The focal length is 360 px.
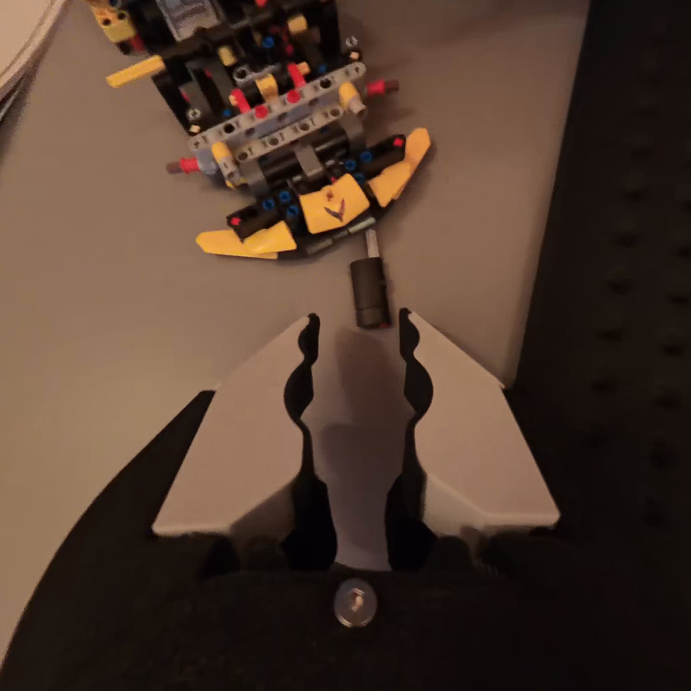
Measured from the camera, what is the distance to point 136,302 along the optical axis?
7.17 inches

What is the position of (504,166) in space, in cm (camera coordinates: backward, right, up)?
(-18.1, 8.0, 9.1)

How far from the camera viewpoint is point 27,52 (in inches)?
8.48

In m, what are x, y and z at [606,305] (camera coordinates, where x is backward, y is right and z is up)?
(-0.142, 0.106, 0.016)

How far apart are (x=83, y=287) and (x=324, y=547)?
168 millimetres

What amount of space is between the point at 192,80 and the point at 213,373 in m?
0.136

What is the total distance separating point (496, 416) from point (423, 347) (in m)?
0.033

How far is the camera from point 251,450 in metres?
0.077

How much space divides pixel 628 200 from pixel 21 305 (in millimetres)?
285

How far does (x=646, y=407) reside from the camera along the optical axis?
132 mm

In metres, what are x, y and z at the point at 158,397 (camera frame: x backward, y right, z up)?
(-0.171, -0.086, -0.024)

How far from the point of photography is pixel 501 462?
7.2 cm

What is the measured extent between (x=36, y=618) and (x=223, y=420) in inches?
1.64

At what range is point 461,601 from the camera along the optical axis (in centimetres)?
4.9

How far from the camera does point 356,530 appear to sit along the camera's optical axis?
0.151 meters

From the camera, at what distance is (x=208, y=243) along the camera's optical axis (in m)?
0.177

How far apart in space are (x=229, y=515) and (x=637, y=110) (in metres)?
0.225

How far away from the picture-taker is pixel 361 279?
16.6 centimetres
